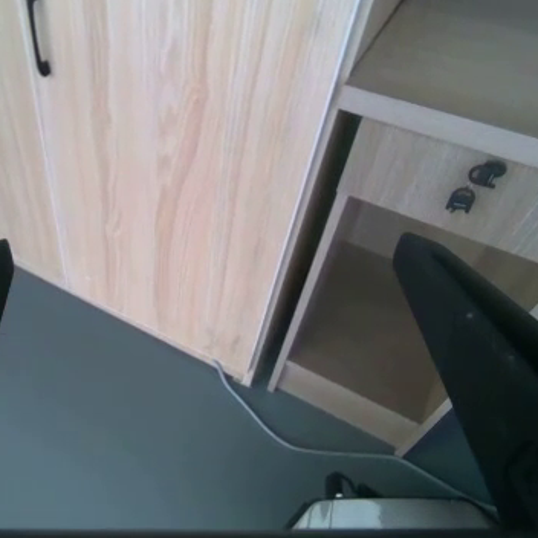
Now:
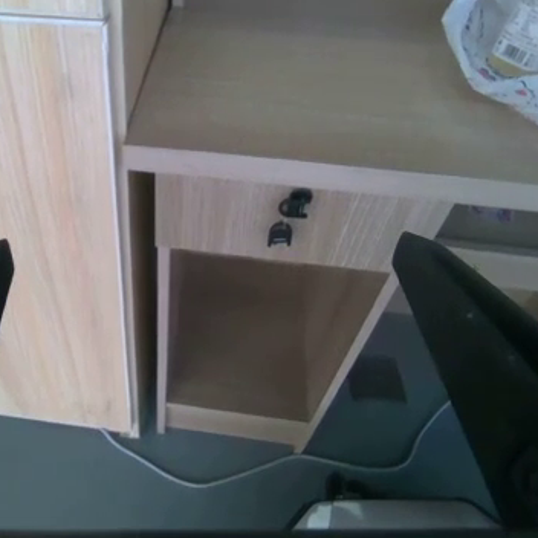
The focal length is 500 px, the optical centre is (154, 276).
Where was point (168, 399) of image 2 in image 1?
[290, 357]
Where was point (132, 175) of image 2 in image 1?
[340, 115]
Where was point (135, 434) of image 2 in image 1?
[247, 382]
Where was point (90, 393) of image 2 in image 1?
[225, 323]
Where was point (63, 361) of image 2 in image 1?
[214, 283]
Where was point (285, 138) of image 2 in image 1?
[496, 111]
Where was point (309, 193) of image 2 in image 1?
[504, 166]
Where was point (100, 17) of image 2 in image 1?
out of view
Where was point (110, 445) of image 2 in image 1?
[222, 383]
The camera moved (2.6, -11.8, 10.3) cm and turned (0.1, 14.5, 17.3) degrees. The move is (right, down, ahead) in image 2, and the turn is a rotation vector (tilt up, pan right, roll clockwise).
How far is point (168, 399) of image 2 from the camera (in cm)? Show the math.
In image 1: (290, 357)
Lens distortion: small
Corrected for the turn = (290, 357) rotated by (-0.1, -14.5, -17.3) degrees = (179, 331)
Parallax in y = 331 - 399 = -68 px
Pixels from centre = 331 - 276 = 55 px
Depth = (focal length * move down - pixels from centre * move ahead) / parallax = (500 * (-11.8) - 55 * 10.3) / (-68) = (-5900 - 566.5) / (-68) = -6466.5 / (-68) = 95.1 cm
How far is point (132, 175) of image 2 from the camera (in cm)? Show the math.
In image 1: (340, 115)
Lens distortion: small
Corrected for the turn = (340, 115) rotated by (-0.1, -14.5, -17.3) degrees = (155, 96)
Parallax in y = 96 - 175 = -79 px
Pixels from centre = 96 - 276 = -180 px
Depth = (focal length * move down - pixels from centre * move ahead) / parallax = (500 * (-11.8) - (-180) * 10.3) / (-79) = (-5900 - (-1854)) / (-79) = -4046 / (-79) = 51.2 cm
